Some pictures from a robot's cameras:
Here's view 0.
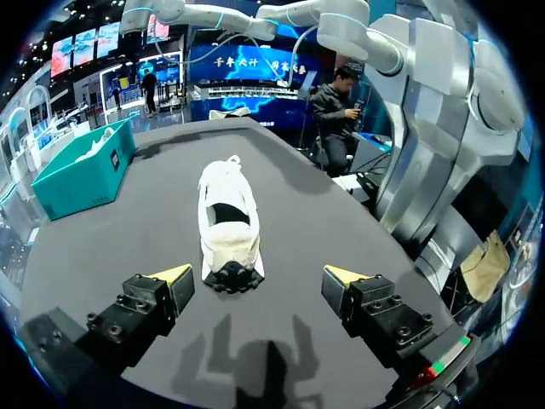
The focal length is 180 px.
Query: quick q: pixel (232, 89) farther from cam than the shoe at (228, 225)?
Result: Yes
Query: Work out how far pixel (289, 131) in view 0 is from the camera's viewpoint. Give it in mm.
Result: 2622 mm
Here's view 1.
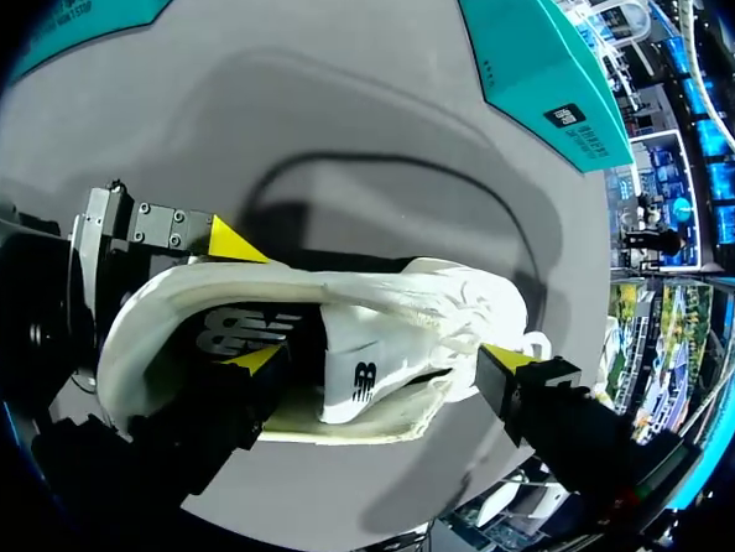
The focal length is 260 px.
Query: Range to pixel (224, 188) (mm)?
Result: 156 mm
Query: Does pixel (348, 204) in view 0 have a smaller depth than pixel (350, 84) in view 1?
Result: No
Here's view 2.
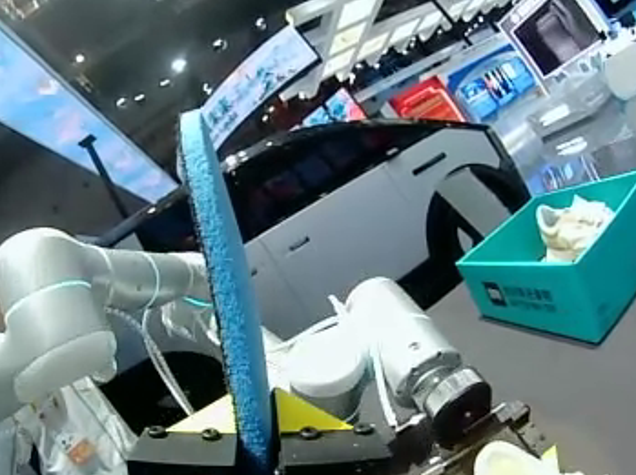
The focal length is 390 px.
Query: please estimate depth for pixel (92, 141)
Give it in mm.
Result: 5291 mm
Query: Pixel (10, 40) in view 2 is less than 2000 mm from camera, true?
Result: No
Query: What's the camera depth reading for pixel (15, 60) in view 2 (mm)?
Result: 3742 mm
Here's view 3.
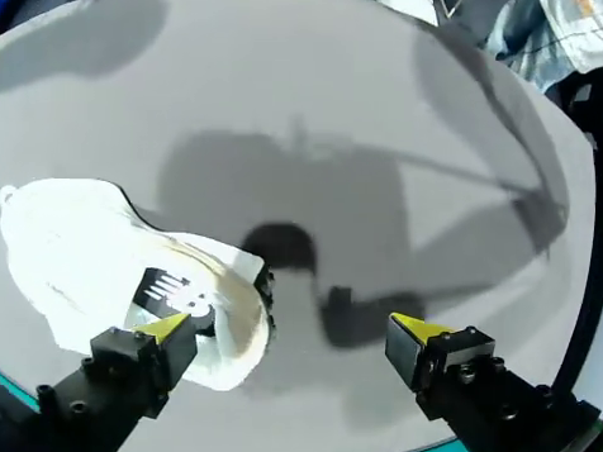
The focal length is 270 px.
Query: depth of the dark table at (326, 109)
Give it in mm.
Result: 232 mm
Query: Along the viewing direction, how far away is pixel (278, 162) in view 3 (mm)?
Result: 229 mm
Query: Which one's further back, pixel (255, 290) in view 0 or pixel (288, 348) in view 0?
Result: Pixel (255, 290) in view 0
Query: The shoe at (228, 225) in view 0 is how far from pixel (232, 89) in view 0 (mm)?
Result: 2515 mm
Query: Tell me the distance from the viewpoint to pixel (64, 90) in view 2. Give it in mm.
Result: 4612 mm
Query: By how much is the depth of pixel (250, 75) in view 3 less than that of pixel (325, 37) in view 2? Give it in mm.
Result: 6523 mm
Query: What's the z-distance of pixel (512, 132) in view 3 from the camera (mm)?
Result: 272 mm
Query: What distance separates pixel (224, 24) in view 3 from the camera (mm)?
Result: 209 mm
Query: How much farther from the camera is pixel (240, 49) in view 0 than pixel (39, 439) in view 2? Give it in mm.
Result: 868 mm
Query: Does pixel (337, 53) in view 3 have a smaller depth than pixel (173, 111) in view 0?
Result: Yes
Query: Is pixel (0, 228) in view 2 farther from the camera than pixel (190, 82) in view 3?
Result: Yes
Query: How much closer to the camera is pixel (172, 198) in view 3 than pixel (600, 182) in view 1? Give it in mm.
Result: 261 mm
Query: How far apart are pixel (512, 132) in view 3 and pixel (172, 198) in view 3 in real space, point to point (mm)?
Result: 425 mm
